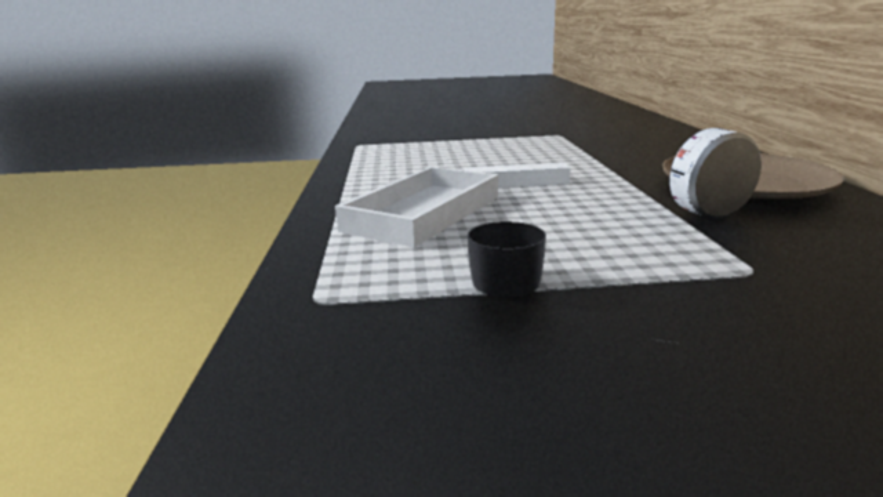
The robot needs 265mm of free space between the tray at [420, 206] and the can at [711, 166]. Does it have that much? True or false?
false
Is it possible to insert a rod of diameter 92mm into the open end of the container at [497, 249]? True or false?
false
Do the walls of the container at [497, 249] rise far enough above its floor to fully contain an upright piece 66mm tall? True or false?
false
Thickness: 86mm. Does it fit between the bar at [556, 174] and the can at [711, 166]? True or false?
true
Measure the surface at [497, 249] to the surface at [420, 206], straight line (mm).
225mm
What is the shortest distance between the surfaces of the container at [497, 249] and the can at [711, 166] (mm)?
189mm
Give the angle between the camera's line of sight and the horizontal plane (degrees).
22 deg
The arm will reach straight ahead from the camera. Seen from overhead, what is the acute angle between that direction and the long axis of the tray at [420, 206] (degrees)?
32 deg
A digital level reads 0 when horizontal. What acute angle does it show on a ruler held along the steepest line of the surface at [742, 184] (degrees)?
90 deg
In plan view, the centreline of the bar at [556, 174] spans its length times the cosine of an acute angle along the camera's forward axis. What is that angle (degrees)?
86 deg
